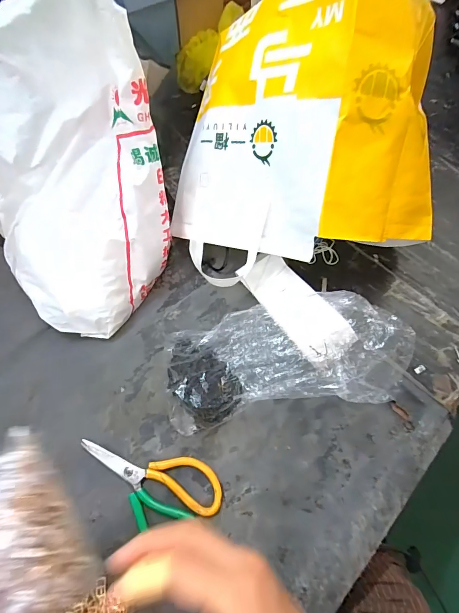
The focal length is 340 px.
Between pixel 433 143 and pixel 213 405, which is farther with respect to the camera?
pixel 433 143

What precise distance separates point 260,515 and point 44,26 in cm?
61.7

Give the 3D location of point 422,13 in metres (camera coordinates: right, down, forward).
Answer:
(0.237, -0.360, 0.416)

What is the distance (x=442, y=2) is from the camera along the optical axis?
3.721 ft

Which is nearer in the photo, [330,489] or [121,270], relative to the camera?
[330,489]

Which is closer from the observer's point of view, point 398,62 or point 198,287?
point 398,62

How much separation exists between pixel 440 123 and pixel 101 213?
804 mm

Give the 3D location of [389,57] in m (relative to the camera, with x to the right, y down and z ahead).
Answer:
(0.187, -0.292, 0.396)

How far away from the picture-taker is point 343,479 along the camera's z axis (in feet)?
1.460

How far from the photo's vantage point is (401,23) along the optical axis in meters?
0.397

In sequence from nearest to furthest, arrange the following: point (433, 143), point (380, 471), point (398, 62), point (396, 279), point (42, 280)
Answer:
point (398, 62) → point (380, 471) → point (42, 280) → point (396, 279) → point (433, 143)

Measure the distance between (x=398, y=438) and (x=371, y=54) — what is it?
48.0 cm

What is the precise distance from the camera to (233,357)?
41.7 cm

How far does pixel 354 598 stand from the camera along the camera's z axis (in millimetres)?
439

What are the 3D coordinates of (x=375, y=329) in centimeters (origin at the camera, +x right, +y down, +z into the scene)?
(16.8, 2.7, 38.8)

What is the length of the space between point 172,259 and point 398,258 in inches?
15.49

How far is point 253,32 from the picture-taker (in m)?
0.464

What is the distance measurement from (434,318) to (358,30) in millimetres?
403

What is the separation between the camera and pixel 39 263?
493 millimetres

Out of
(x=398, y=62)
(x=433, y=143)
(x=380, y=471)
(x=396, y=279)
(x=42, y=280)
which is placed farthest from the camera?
(x=433, y=143)

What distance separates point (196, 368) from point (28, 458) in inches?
8.59

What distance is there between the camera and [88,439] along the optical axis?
46.0 centimetres

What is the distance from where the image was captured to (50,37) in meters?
0.378
